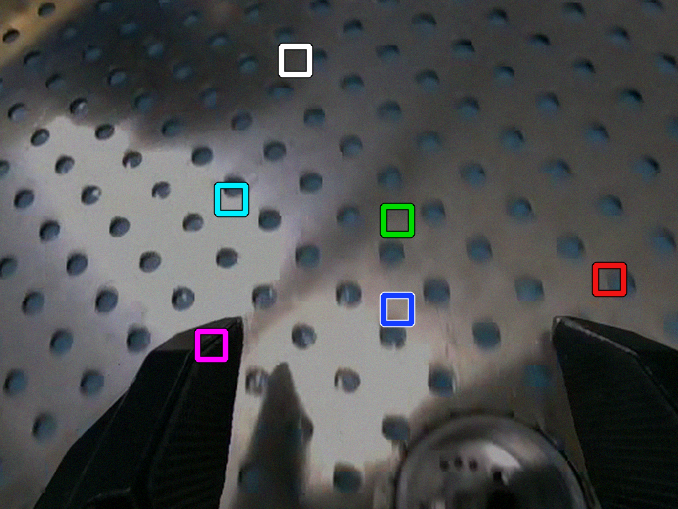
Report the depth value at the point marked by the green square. about 0.132 metres
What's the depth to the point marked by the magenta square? about 0.085 metres
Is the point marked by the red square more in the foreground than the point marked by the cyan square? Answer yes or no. yes
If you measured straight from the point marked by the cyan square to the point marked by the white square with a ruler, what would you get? about 0.048 metres
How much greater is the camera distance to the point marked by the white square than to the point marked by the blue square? about 0.035 metres
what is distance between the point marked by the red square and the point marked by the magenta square about 0.091 metres
